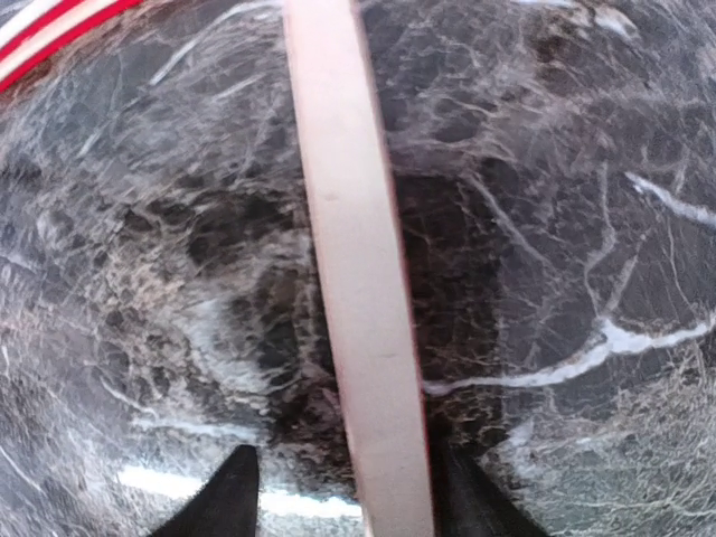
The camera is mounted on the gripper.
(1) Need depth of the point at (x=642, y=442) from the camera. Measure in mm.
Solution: 87 millimeters.
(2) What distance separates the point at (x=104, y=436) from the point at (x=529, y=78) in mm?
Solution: 185 millimeters.
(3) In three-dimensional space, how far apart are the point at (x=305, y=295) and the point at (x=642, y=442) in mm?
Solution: 114 millimeters.
